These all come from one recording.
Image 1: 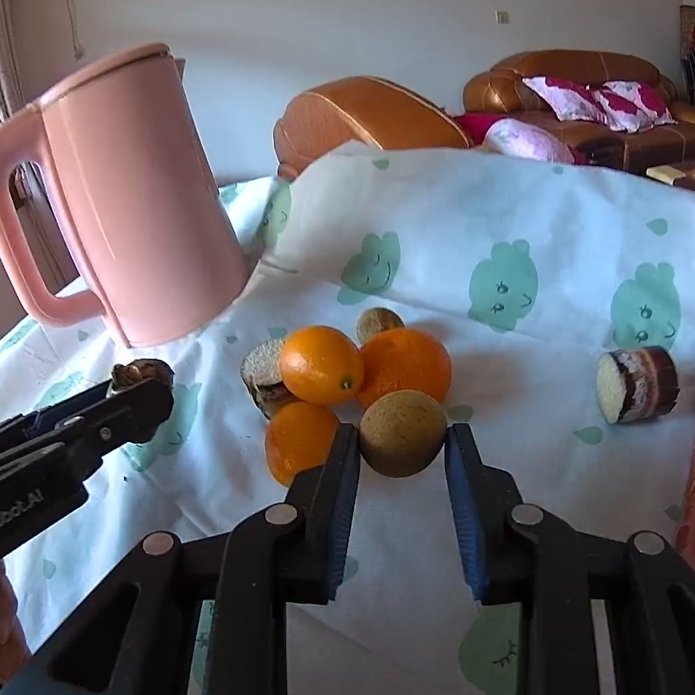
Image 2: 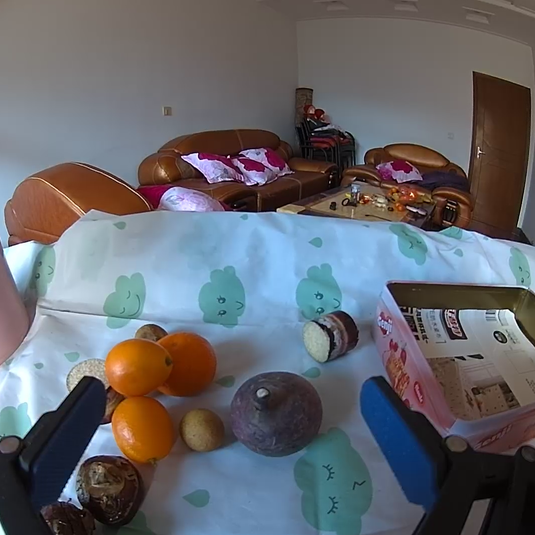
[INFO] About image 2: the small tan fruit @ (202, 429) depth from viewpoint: 15.5 cm.
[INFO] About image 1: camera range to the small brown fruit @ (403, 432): 10.2 cm.
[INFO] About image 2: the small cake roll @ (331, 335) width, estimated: 4.3 cm.
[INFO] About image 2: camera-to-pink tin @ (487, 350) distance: 20.7 cm.
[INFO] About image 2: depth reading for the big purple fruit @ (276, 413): 14.0 cm.
